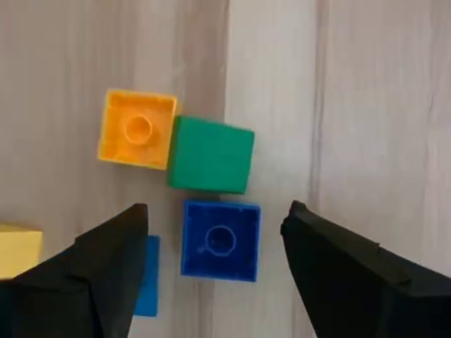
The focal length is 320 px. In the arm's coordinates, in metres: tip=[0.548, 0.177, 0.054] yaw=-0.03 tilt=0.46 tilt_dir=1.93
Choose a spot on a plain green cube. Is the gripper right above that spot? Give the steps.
Plain green cube: pixel (212, 154)
Where the gripper would land: (225, 208)
Error right in the image ≈ -0.005 m
Error up in the image ≈ 0.022 m
Image right, in the arm's axes = (cos(yaw), sin(yaw)) = (cos(-0.03), sin(-0.03)) = (1.000, -0.030)
Image up, in the arm's axes = (-sin(yaw), cos(yaw)) = (0.030, 1.000)
Move = error right × image right + error up × image up = -0.005 × (1.000, -0.030) + 0.022 × (0.030, 1.000) = (-0.004, 0.022) m
Goal = tip + move = (0.548, 0.177) + (-0.004, 0.022) = (0.544, 0.199) m
Distance to move = √((-0.004)² + 0.022²) = 0.022 m
Lined up (within 0.02 m)? 0.022 ≥ 0.02, so no
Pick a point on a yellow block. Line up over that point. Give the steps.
Yellow block: pixel (8, 250)
Where the gripper would land: (225, 208)
Error right in the image ≈ -0.104 m
Error up in the image ≈ -0.023 m
Image right, in the arm's axes = (cos(yaw), sin(yaw)) = (cos(-0.03), sin(-0.03)) = (1.000, -0.030)
Image up, in the arm's axes = (-sin(yaw), cos(yaw)) = (0.030, 1.000)
Move = error right × image right + error up × image up = -0.104 × (1.000, -0.030) + (-0.023) × (0.030, 1.000) = (-0.105, -0.020) m
Goal = tip + move = (0.548, 0.177) + (-0.105, -0.020) = (0.443, 0.157) m
Distance to move = √((-0.105)² + (-0.020)²) = 0.107 m
Lined up already (within 0.02 m)? 0.107 ≥ 0.02, so no
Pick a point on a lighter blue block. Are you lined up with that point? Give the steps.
Lighter blue block: pixel (150, 288)
Where the gripper would land: (225, 208)
Error right in the image ≈ -0.036 m
Error up in the image ≈ -0.040 m
Image right, in the arm's axes = (cos(yaw), sin(yaw)) = (cos(-0.03), sin(-0.03)) = (1.000, -0.030)
Image up, in the arm's axes = (-sin(yaw), cos(yaw)) = (0.030, 1.000)
Move = error right × image right + error up × image up = -0.036 × (1.000, -0.030) + (-0.040) × (0.030, 1.000) = (-0.037, -0.039) m
Goal = tip + move = (0.548, 0.177) + (-0.037, -0.039) = (0.511, 0.138) m
Distance to move = √((-0.037)² + (-0.039)²) = 0.054 m
Lined up (within 0.02 m)? 0.054 ≥ 0.02, so no
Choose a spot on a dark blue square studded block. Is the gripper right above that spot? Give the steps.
Dark blue square studded block: pixel (220, 240)
Where the gripper would land: (225, 208)
Error right in the image ≈ -0.002 m
Error up in the image ≈ -0.014 m
Image right, in the arm's axes = (cos(yaw), sin(yaw)) = (cos(-0.03), sin(-0.03)) = (1.000, -0.030)
Image up, in the arm's axes = (-sin(yaw), cos(yaw)) = (0.030, 1.000)
Move = error right × image right + error up × image up = -0.002 × (1.000, -0.030) + (-0.014) × (0.030, 1.000) = (-0.002, -0.014) m
Goal = tip + move = (0.548, 0.177) + (-0.002, -0.014) = (0.546, 0.163) m
Distance to move = √((-0.002)² + (-0.014)²) = 0.014 m
Lined up (within 0.02 m)? 0.014 < 0.02, so yes
